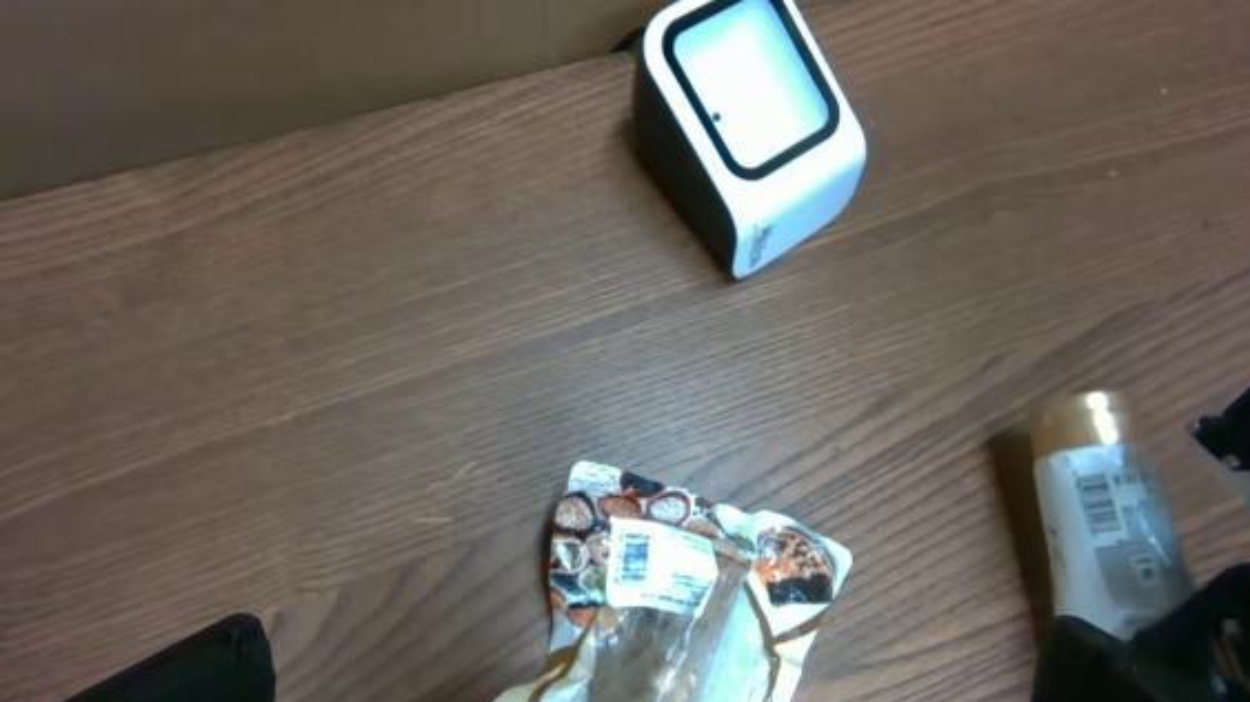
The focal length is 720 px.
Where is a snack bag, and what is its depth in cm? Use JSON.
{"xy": [642, 536], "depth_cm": 33.3}
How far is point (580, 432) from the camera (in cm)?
37.5
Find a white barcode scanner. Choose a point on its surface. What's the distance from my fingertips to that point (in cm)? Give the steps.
Where the fingertips would meet: at (635, 657), depth ~ 9.5 cm
White barcode scanner: at (744, 121), depth ~ 34.9 cm
Ahead = object depth - fingertip depth = 34.9 - 9.5 = 25.4 cm
Right of the fingertips ~ 5.1 cm
Down from the fingertips ~ -17.0 cm
Straight-line distance = sqrt(ahead**2 + right**2 + down**2) = sqrt(25.4**2 + 5.1**2 + (-17.0)**2) = 31.0 cm
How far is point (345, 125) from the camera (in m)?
0.41
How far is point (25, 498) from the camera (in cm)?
34.2
